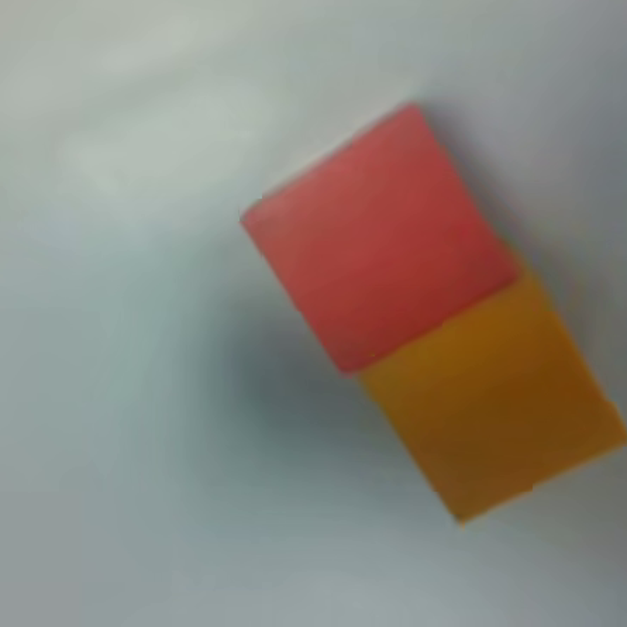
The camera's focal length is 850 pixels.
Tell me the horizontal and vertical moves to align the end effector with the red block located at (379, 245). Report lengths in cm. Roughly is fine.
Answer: About 2 centimeters right and 2 centimeters up.
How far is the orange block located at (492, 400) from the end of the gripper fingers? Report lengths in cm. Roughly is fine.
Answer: 7 centimeters from the fingertips.
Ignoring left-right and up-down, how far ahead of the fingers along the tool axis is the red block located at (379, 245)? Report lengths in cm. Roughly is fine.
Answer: 6 centimeters in the pointing direction.
